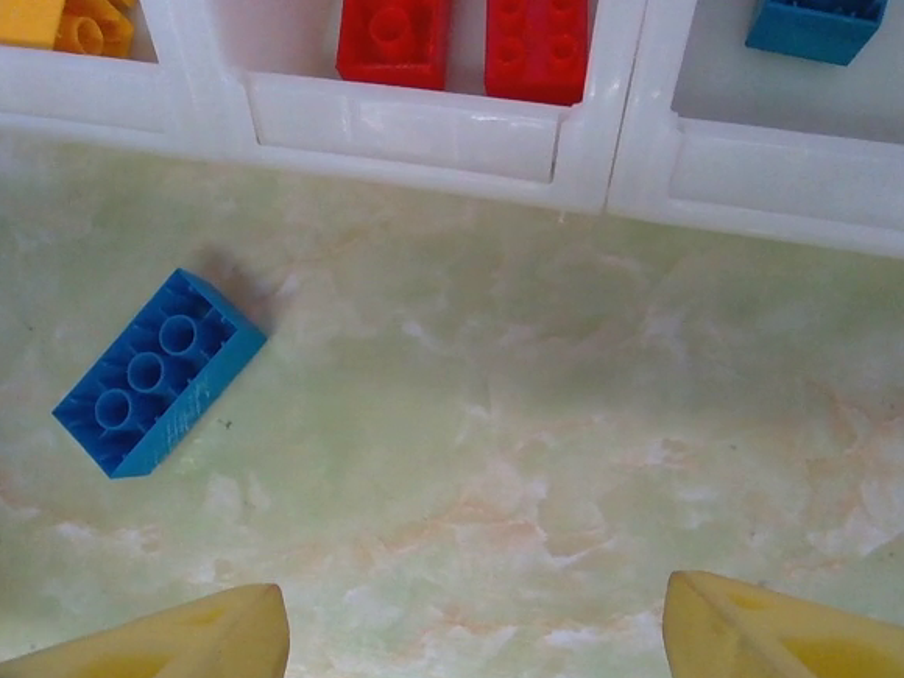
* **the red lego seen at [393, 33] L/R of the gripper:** Left
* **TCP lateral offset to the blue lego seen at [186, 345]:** Left: 9.4 cm
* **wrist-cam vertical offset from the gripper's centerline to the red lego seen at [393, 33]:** Up: 8.9 cm
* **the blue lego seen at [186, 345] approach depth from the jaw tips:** 11.7 cm
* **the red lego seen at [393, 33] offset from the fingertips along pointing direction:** 15.3 cm
